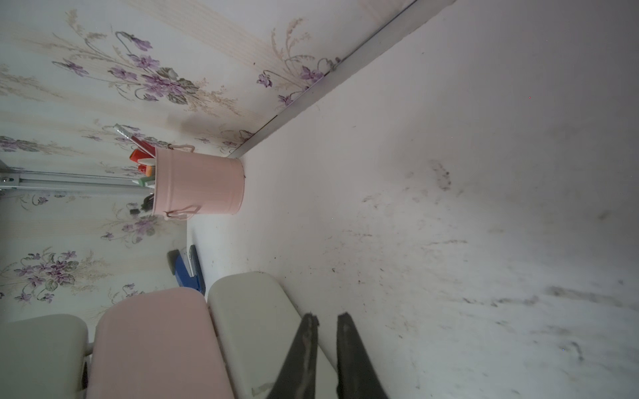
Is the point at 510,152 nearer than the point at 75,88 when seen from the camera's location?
Yes

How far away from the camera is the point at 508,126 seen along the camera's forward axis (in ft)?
0.369

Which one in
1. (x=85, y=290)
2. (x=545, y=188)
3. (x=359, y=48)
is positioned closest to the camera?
(x=545, y=188)

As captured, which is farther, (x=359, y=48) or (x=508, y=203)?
(x=359, y=48)

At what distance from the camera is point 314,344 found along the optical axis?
0.280 ft

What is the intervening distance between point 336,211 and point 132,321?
0.180 meters

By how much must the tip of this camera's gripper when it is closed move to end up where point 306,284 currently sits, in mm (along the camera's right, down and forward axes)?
(-17, 32, 137)

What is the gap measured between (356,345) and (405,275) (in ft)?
0.291

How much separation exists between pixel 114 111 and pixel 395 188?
15.50 inches

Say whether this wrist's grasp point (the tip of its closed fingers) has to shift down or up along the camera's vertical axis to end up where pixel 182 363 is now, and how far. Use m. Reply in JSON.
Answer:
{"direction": "down", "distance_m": 0.057}

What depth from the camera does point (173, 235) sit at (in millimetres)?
717

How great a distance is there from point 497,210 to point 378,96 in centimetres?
10.8

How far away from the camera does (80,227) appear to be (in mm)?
586

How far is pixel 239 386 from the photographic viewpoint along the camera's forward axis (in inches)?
6.08

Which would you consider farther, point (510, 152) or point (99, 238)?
point (99, 238)

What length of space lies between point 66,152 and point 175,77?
0.390 metres

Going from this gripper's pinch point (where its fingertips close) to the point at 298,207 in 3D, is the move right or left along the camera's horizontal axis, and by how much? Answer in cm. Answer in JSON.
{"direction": "left", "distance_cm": 2.5}

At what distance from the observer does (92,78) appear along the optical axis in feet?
0.830

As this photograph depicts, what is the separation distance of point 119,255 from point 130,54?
0.627m

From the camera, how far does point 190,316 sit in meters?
0.190

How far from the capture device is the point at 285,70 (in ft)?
0.805

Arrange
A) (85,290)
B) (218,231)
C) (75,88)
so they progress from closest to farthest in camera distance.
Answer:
1. (75,88)
2. (218,231)
3. (85,290)

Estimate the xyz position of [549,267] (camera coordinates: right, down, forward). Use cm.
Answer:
(10.1, 2.8, 10.0)

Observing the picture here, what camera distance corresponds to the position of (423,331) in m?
0.140

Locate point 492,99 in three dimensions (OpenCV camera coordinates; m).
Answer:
(0.090, -0.049, 0.118)

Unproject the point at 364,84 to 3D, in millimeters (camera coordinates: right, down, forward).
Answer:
(35, -87, 183)

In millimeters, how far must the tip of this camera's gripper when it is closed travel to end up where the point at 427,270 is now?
79
